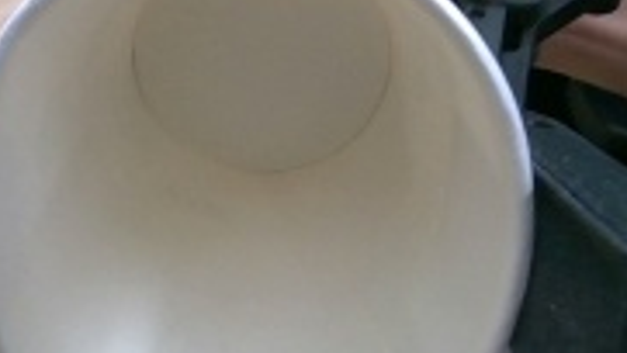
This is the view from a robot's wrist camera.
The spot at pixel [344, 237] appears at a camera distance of 11.6 cm.
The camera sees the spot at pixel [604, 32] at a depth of 31.7 cm.
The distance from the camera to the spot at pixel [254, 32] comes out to 14.0 cm.
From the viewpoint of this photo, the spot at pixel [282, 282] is 11.4 cm away.
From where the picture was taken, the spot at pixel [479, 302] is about 8.7 cm away.
